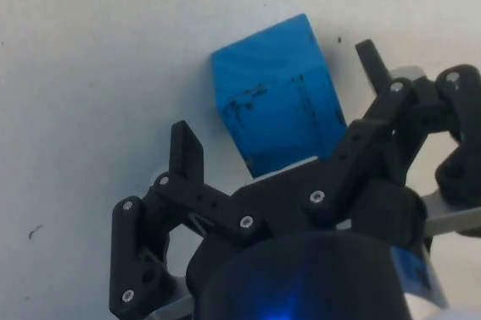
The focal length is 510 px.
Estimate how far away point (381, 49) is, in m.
0.262
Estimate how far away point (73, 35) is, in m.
0.250
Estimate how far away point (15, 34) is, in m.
0.249
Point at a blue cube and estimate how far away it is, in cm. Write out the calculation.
Pixel: (274, 92)
Edges: (223, 122), (330, 77)
Apparent size = sqrt((330 - 223)^2 + (122 - 77)^2) = 116 px
Physical size ≈ 4.8 cm
Distance = focal length * physical size / apparent size = 510 * 4.8 / 116 = 21.1 cm
